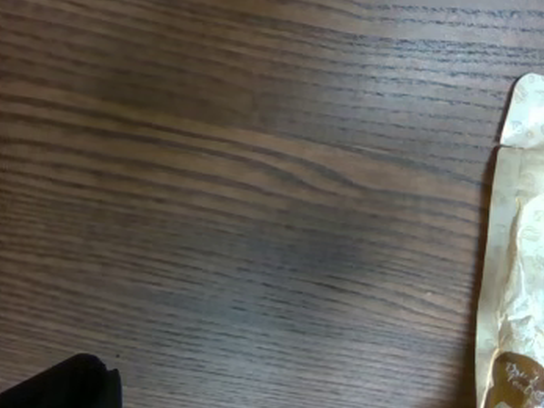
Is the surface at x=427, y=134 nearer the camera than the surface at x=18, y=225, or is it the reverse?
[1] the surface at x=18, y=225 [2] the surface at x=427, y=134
2
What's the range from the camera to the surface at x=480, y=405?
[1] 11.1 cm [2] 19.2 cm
2
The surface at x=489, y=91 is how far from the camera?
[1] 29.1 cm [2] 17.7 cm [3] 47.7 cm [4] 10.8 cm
2
